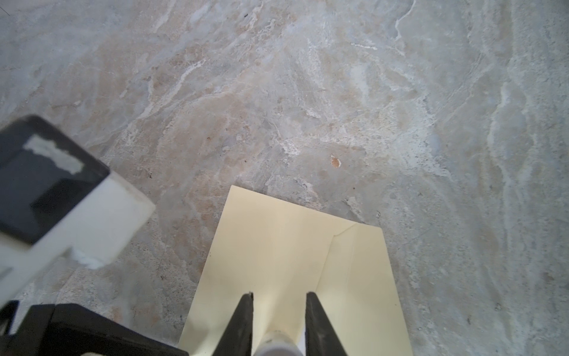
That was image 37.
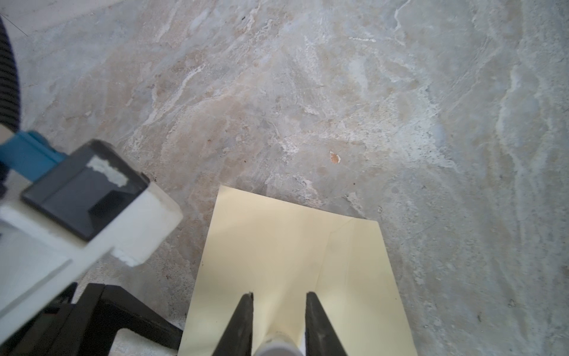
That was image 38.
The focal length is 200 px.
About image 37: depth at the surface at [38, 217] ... 6.1 centimeters
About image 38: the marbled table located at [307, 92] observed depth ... 19.9 centimeters
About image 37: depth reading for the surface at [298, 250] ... 16.0 centimeters
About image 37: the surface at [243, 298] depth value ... 8.8 centimeters
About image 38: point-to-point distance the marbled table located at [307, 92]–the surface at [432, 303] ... 19.2 centimeters
